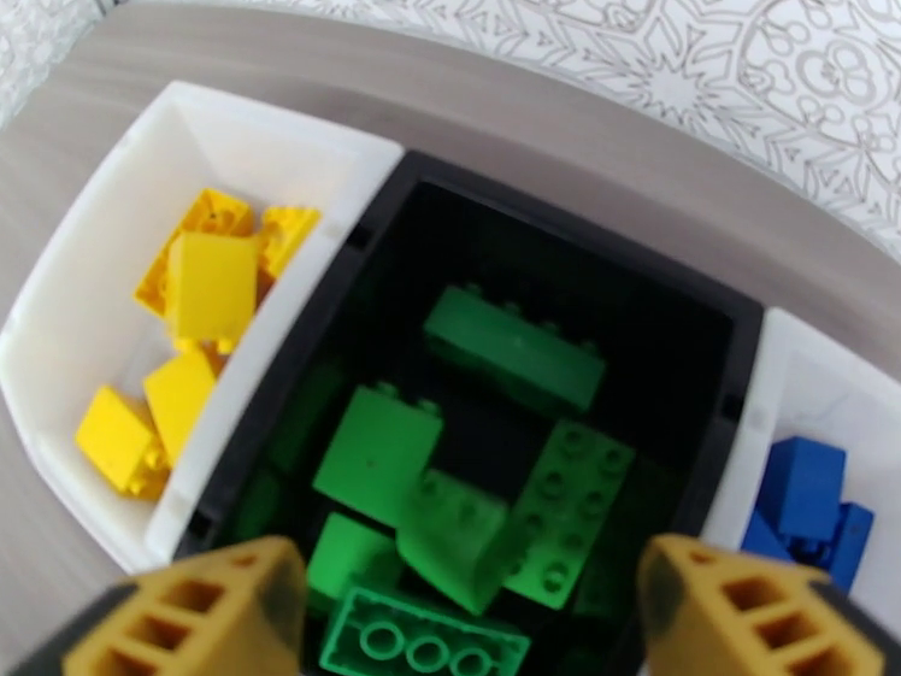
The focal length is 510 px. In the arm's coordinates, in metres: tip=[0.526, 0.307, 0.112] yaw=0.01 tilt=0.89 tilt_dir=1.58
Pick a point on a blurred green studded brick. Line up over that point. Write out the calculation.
Blurred green studded brick: pixel (452, 540)
Spot straight below the gripper: (484, 554)
Error right in the image ≈ -0.010 m
Error up in the image ≈ 0.004 m
Image right, in the arm's axes = (cos(yaw), sin(yaw)) = (cos(0.01), sin(0.01)) = (1.000, 0.010)
Image up, in the arm's axes = (-sin(yaw), cos(yaw)) = (-0.010, 1.000)
Move = error right * image right + error up * image up = -0.010 * (1.000, 0.010) + 0.004 * (-0.010, 1.000) = (-0.010, 0.004) m
Goal = tip + move = (0.526, 0.307) + (-0.010, 0.004) = (0.516, 0.311) m
Length of the move = sqrt((-0.010)^2 + 0.004^2) = 0.011 m
Lined up to begin with (within 0.02 m)? 0.011 < 0.02, so yes
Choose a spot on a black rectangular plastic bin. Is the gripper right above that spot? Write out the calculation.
Black rectangular plastic bin: pixel (577, 231)
Spot straight below the gripper: (484, 554)
Error right in the image ≈ 0.026 m
Error up in the image ≈ 0.086 m
Image right, in the arm's axes = (cos(yaw), sin(yaw)) = (cos(0.01), sin(0.01)) = (1.000, 0.010)
Image up, in the arm's axes = (-sin(yaw), cos(yaw)) = (-0.010, 1.000)
Move = error right * image right + error up * image up = 0.026 * (1.000, 0.010) + 0.086 * (-0.010, 1.000) = (0.025, 0.086) m
Goal = tip + move = (0.526, 0.307) + (0.025, 0.086) = (0.551, 0.393) m
Length of the move = sqrt(0.025^2 + 0.086^2) = 0.090 m
Lined up (within 0.02 m)? 0.090 >= 0.02, so no
